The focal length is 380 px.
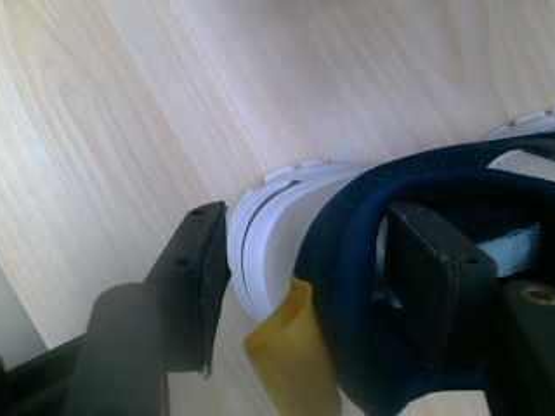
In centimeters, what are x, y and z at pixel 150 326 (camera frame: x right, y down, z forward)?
(-2.1, 1.9, 6.1)

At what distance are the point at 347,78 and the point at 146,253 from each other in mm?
129

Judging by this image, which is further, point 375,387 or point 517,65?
point 517,65

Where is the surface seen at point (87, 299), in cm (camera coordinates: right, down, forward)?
(-9.4, 4.5, 18.6)

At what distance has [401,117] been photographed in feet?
0.593

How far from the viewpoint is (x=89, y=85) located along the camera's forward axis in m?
0.180

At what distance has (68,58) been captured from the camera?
0.587 ft

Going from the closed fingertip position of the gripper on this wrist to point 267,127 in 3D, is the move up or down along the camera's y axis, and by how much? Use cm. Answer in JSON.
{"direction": "up", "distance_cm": 4.5}

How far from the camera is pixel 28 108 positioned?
0.591 feet

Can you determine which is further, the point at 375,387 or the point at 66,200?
the point at 66,200

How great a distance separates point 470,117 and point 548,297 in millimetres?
136

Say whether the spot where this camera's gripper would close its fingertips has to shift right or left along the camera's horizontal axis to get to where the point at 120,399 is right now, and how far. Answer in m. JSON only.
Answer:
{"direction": "left", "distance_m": 0.028}

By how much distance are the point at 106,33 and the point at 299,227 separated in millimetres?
130

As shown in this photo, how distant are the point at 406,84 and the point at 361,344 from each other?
13.6cm

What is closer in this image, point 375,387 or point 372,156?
point 375,387

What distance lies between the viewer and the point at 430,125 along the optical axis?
18.1cm

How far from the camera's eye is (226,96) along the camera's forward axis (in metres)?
0.180

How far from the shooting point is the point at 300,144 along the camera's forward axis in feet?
0.596

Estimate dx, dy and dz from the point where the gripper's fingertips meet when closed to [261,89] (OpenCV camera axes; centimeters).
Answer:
(-1.6, -6.3, 6.8)

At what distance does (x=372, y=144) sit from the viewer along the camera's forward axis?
7.16 inches

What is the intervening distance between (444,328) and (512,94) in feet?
0.505

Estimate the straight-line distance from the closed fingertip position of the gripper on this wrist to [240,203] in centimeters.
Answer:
7.5

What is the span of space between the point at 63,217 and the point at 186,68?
9.5cm

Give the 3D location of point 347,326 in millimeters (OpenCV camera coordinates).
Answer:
(16, 28, 89)

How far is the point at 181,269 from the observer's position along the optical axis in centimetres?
7.3
